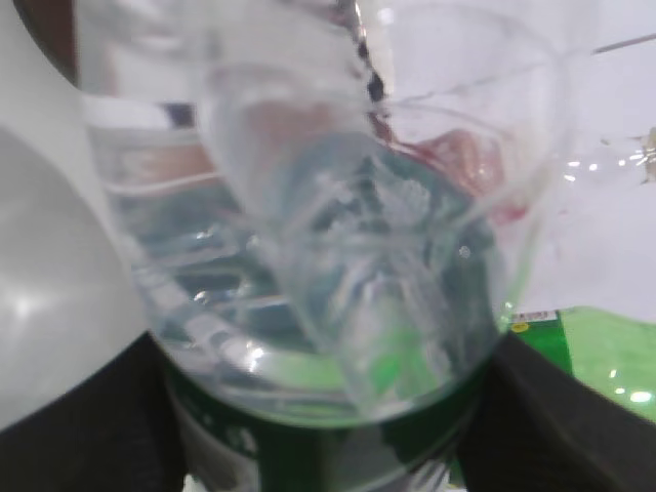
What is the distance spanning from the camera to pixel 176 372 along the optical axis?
9.3 centimetres

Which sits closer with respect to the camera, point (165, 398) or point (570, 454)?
point (570, 454)

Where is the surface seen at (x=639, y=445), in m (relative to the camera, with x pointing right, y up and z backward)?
(0.039, -0.027, -0.064)

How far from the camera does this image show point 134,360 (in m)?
0.087

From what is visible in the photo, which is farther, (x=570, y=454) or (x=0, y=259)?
(x=0, y=259)

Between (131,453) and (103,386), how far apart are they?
1.2cm

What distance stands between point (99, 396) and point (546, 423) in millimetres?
65

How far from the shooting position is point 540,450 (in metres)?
0.070

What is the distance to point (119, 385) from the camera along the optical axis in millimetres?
80

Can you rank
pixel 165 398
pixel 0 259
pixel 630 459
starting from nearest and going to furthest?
1. pixel 630 459
2. pixel 165 398
3. pixel 0 259

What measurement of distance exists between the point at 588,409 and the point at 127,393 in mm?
69

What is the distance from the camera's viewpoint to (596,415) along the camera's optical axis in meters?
0.072

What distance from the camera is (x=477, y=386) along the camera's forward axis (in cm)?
9.5

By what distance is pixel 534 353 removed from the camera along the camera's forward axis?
9.2 cm

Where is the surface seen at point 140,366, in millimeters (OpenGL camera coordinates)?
(-32, -23, -86)

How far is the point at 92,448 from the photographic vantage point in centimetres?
6.4
